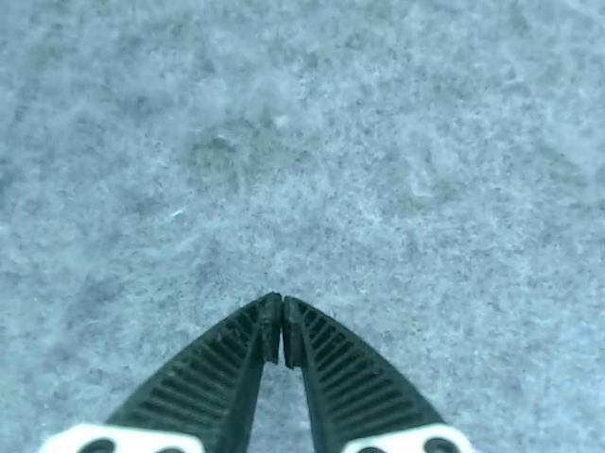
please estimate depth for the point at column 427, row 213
Approx. 13.9 cm
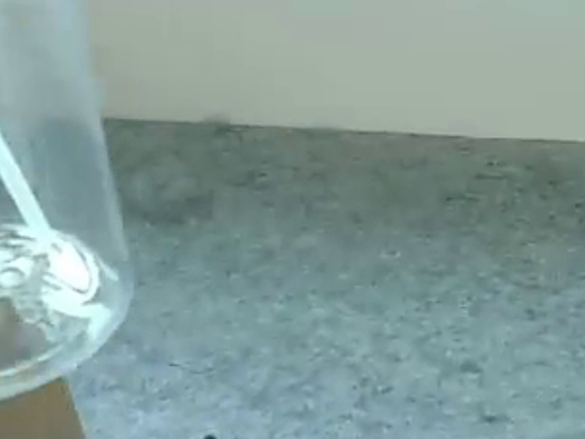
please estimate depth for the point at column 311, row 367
Approx. 31.9 cm
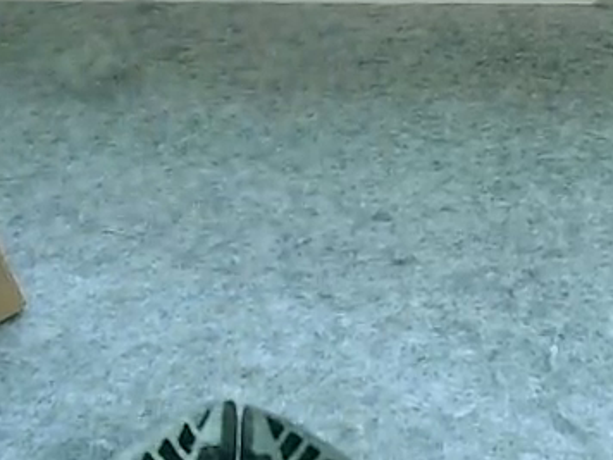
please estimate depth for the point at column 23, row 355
Approx. 27.0 cm
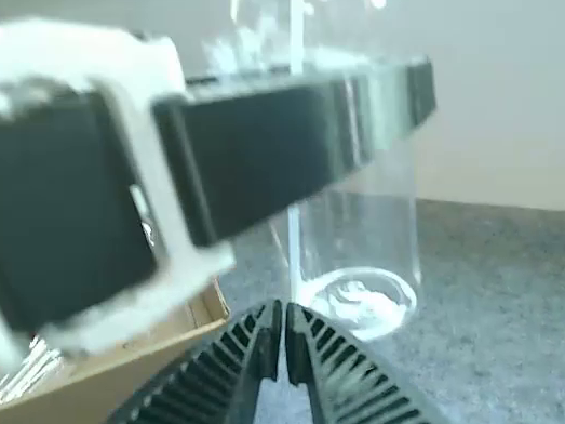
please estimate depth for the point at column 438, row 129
Approx. 42.6 cm
